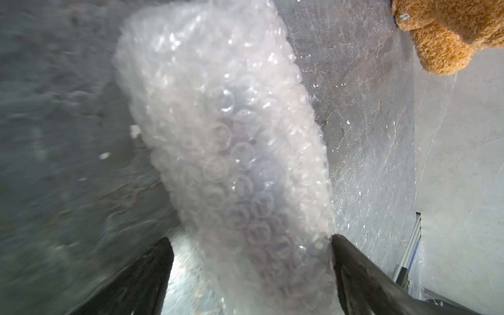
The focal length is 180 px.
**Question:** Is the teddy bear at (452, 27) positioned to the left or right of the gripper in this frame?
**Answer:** right

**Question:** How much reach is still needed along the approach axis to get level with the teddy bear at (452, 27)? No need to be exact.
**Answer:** approximately 0.27 meters

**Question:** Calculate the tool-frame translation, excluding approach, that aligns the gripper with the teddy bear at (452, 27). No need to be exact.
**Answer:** right 0.32 meters, then up 0.13 meters

